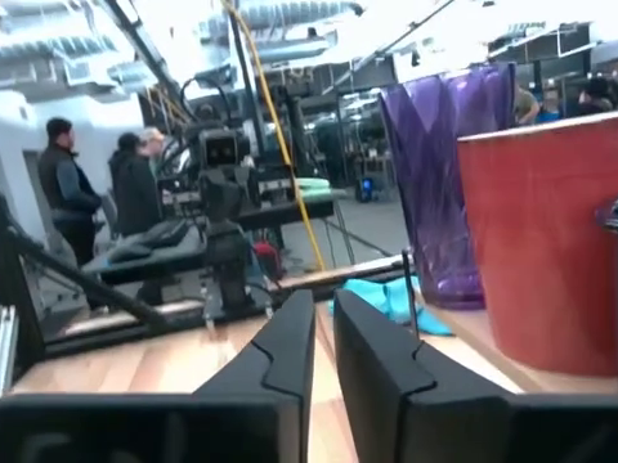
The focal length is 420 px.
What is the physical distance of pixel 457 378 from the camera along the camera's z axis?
0.063m

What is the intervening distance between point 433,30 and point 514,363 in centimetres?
522.6

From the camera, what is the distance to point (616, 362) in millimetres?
197

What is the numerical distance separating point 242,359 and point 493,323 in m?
0.195

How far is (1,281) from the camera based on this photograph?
2.181 feet

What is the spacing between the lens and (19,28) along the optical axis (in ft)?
12.603

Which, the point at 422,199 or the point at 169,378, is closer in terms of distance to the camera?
the point at 422,199

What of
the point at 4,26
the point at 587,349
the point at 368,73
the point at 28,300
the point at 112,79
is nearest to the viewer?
the point at 587,349

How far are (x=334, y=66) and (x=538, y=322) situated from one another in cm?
511.3

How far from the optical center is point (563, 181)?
18.1 cm

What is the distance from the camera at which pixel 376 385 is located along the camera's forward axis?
75mm

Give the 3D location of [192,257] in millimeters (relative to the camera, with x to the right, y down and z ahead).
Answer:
(-336, 76, 1198)

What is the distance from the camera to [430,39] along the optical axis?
476.1 centimetres

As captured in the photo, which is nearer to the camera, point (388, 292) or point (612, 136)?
point (612, 136)

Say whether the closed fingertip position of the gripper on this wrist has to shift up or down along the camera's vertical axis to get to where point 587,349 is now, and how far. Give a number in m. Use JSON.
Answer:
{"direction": "down", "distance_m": 0.035}

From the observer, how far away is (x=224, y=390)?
0.060 m

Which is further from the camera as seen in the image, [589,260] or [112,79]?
[112,79]

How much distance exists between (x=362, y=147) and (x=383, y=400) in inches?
187.21

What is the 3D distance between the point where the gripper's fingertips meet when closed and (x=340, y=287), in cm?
71.6

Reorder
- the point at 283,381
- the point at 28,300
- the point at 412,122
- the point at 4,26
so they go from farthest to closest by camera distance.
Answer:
the point at 4,26 → the point at 28,300 → the point at 412,122 → the point at 283,381

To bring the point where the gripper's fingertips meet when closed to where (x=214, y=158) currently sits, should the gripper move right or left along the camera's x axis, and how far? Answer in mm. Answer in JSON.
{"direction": "left", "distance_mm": 132}

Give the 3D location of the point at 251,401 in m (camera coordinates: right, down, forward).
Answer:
(-0.005, 0.015, 0.037)

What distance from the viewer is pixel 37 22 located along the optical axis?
12.734 ft

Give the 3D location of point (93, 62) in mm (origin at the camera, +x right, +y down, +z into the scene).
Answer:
(-2265, -1777, 4304)

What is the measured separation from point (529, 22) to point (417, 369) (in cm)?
543.0

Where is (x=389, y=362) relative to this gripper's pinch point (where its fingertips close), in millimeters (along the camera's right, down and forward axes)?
(7, 2, -40)

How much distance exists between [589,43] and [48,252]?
523.5 cm
